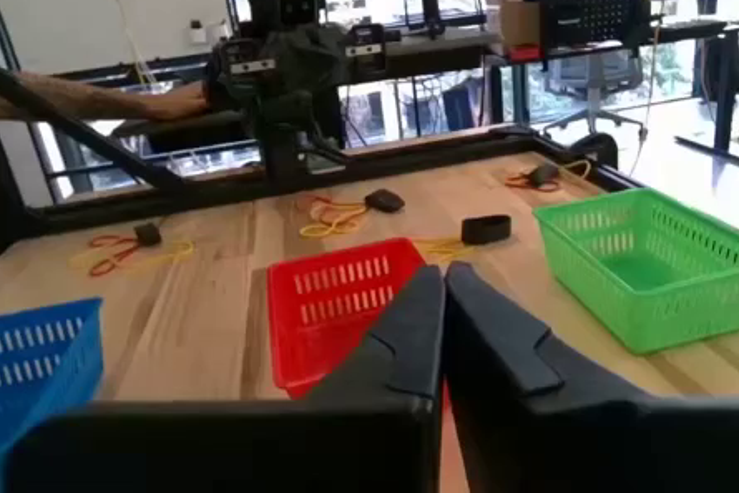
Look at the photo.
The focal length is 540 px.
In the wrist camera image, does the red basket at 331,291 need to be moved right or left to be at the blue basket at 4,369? Left.
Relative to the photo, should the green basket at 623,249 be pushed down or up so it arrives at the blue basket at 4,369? Down.
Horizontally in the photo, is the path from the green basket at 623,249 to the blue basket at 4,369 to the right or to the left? Left.
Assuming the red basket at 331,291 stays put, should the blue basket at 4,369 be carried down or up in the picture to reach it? Up.
